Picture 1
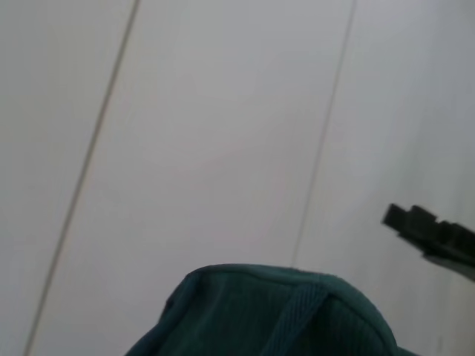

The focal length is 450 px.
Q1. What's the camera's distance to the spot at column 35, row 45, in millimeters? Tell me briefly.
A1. Estimated at 381 millimetres.

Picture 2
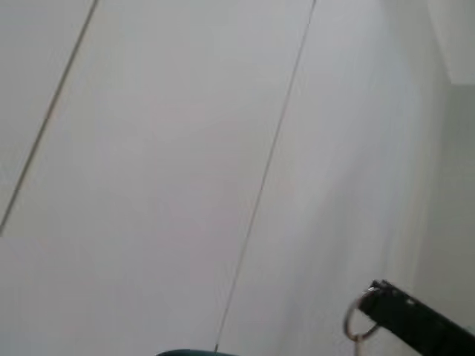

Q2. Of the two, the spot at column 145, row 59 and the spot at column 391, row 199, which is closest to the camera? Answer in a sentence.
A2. The spot at column 145, row 59 is nearer.

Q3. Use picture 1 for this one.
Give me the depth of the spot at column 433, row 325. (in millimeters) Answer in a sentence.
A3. It's roughly 1087 millimetres from the lens.

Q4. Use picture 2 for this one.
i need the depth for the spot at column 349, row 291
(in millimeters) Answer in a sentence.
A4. The camera is 1008 millimetres from the spot at column 349, row 291.

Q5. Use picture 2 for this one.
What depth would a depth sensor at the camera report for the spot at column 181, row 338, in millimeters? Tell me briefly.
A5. Close to 579 millimetres.

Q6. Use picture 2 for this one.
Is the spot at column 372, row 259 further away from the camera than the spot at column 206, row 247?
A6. Yes

